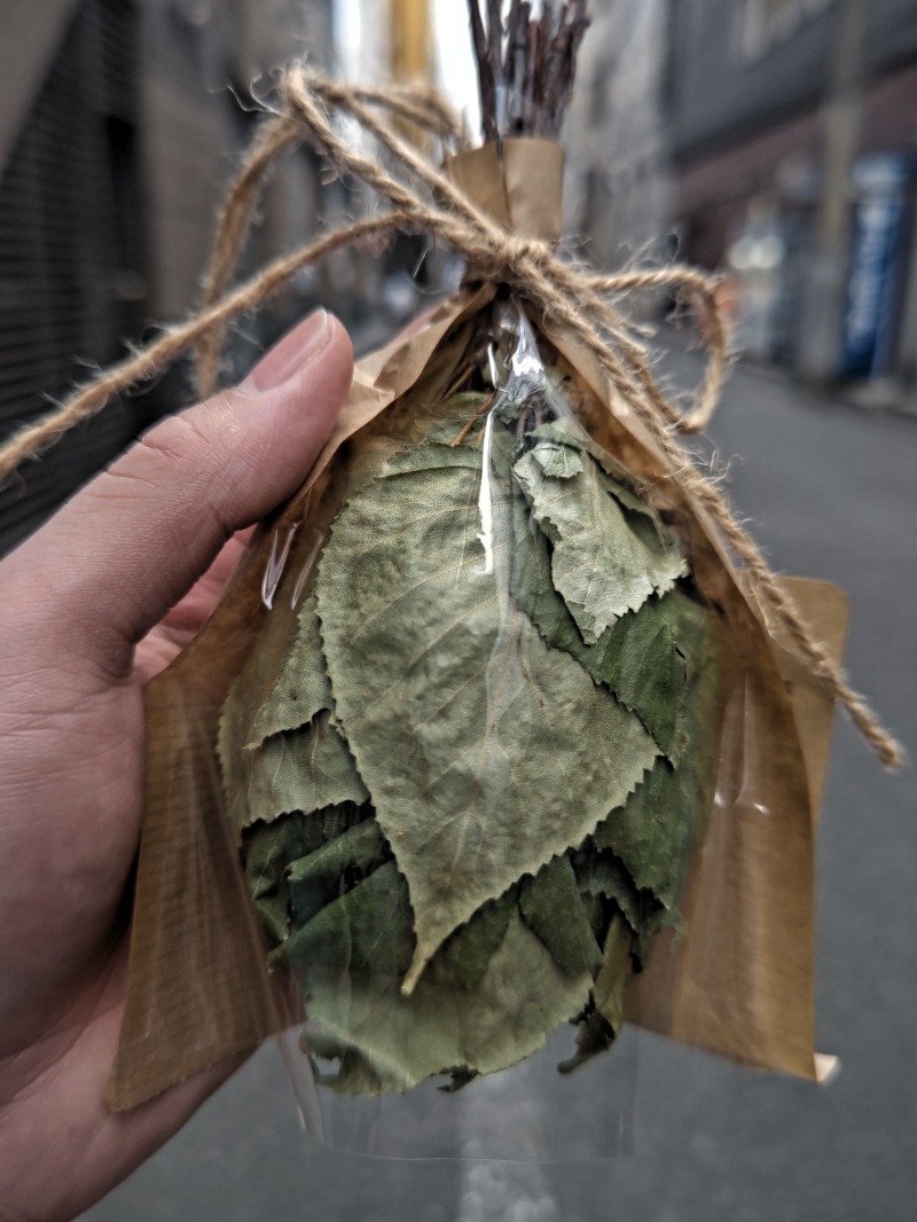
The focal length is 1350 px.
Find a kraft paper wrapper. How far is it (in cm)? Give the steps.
Position in the image: (730, 874)
Opposite edges: (143, 822), (825, 757)
Size in pixels = √((825 - 143)² + (822 - 757)²) = 685 px
Physical size ≈ 11.8 cm
Distance = focal length × physical size / size in pixels = 1350 × 11.8 / 685 = 23.3 cm
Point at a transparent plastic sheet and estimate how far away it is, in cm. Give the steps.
Position in the image: (244, 658)
Opposite edges: (422, 1152), (508, 310)
Size in pixels = √((508 - 422)² + (1152 - 310)²) = 846 px
Physical size ≈ 14.5 cm
Distance = focal length × physical size / size in pixels = 1350 × 14.5 / 846 = 23.1 cm
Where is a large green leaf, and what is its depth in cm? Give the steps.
Position in the image: (462, 695)
Opposite edges: (399, 460), (516, 880)
Size in pixels = √((516 - 399)² + (880 - 460)²) = 436 px
Physical size ≈ 6.5 cm
Distance = focal length × physical size / size in pixels = 1350 × 6.5 / 436 = 20.1 cm
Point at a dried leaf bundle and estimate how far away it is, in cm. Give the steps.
Position in the image: (476, 741)
Opposite edges: (426, 1076), (531, 344)
Size in pixels = √((531 - 426)² + (1076 - 344)²) = 739 px
Physical size ≈ 11.2 cm
Distance = focal length × physical size / size in pixels = 1350 × 11.2 / 739 = 20.5 cm
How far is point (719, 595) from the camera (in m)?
0.23
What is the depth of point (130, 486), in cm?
23.6
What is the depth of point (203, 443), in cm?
23.3
